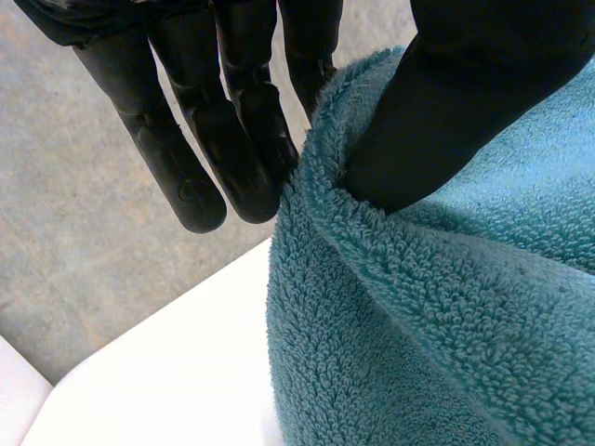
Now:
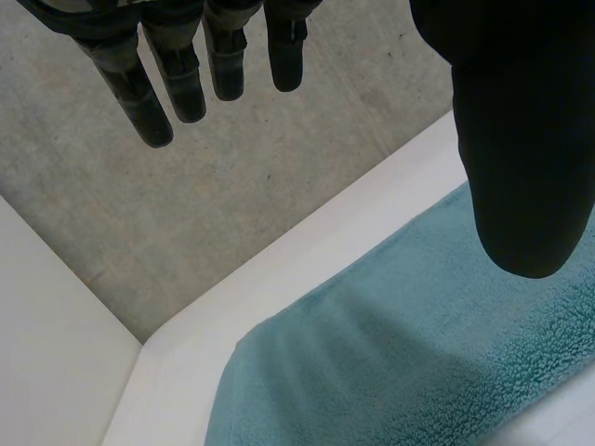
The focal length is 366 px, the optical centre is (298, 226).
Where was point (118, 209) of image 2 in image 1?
[33, 231]
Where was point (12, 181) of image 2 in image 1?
out of view
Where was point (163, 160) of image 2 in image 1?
[90, 179]
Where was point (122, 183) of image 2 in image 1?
[39, 202]
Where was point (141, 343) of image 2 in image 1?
[52, 384]
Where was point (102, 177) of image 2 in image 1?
[14, 195]
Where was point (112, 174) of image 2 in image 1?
[26, 191]
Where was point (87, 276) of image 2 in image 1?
out of view
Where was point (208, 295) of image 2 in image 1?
[135, 332]
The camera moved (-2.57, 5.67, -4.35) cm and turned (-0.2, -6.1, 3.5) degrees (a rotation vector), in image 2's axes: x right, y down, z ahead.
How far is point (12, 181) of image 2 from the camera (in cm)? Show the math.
In image 1: out of view, so can't triangulate
Estimated depth ~ 56.9 cm
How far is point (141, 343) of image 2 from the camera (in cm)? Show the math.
In image 1: (52, 384)
Lens distortion: small
Corrected for the turn = (52, 384) rotated by (0.2, 6.1, -3.5) degrees = (114, 386)
Shift in y = 386 - 343 = 43 px
Pixels from centre = 386 - 226 = 160 px
Depth = (focal length * move down - pixels from centre * move ahead) / shift = (366 * 5.67 - 160 * (-4.35)) / 43 = (2075.22 - (-696)) / 43 = 2771.22 / 43 = 64.4 cm
